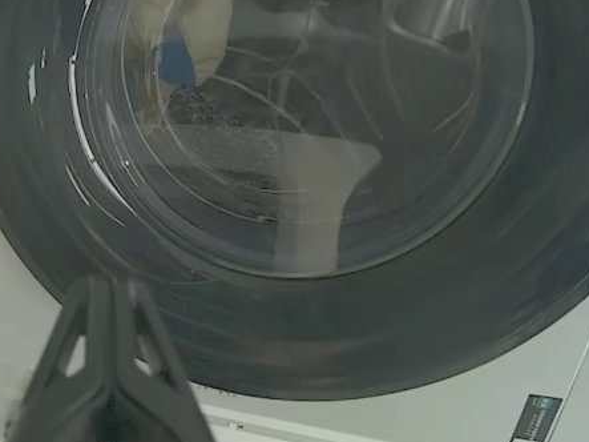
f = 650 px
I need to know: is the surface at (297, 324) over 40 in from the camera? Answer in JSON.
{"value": false}
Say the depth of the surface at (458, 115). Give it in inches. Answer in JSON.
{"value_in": 19.0}
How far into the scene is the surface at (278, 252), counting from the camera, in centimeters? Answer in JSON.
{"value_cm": 53.1}
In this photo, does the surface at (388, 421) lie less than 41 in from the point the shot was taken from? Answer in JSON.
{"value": true}
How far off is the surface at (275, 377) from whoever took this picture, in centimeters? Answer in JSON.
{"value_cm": 51.1}
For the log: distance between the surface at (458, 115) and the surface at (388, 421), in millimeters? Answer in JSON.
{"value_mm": 255}
